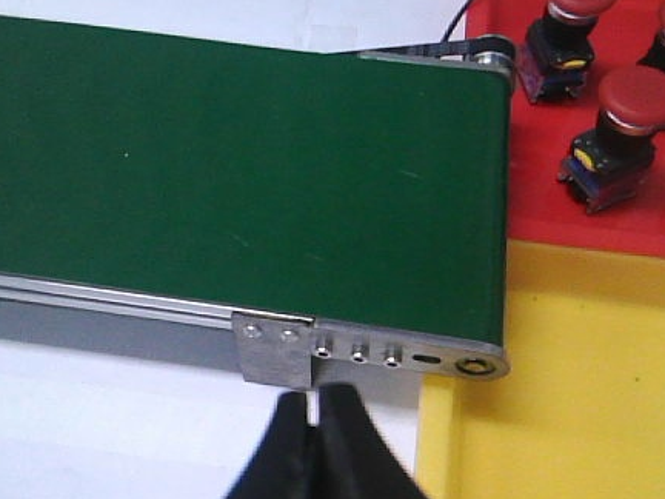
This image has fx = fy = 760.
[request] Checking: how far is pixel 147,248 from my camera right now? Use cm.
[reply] approx. 32.1 cm
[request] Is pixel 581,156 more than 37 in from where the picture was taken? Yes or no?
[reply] no
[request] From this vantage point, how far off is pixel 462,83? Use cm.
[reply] approx. 37.5 cm
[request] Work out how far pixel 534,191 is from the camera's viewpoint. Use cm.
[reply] approx. 42.4 cm
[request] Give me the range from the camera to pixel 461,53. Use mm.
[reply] approx. 390 mm
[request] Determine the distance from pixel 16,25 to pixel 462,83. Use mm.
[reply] approx. 230 mm
